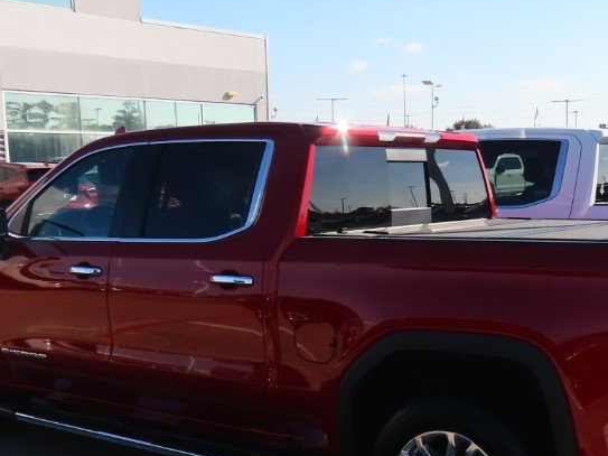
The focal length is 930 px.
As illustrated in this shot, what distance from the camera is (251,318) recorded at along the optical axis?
4.26 m

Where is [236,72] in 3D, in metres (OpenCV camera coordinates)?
(-2.23, -5.31, 33.03)

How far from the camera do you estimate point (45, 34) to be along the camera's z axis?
27.9 meters

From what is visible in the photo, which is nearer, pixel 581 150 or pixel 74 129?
pixel 581 150

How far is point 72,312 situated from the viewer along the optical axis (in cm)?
519

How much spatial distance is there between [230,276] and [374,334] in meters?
0.85

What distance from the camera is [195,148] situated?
4810 mm

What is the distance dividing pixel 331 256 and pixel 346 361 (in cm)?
45

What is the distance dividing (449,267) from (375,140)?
127 centimetres

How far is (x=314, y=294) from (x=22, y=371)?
2.36 m

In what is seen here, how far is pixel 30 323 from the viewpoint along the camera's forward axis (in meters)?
5.46

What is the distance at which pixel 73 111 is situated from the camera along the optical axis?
2885 centimetres

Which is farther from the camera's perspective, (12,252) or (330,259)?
(12,252)

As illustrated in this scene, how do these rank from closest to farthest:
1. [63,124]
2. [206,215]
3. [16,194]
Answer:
[206,215] → [16,194] → [63,124]

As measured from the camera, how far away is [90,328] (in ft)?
16.7

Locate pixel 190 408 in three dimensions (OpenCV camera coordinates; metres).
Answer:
(-0.55, 0.90, 4.63)

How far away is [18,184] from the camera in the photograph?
2050 centimetres

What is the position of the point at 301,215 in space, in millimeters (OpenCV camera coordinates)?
(-4, -51, 4241)

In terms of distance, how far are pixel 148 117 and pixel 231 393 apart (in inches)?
1063

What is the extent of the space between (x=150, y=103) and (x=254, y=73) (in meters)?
4.57

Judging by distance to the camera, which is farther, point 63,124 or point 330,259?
point 63,124

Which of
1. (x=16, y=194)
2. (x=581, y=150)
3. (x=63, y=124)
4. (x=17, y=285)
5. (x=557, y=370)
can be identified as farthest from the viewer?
(x=63, y=124)

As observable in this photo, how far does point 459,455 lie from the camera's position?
3.66m
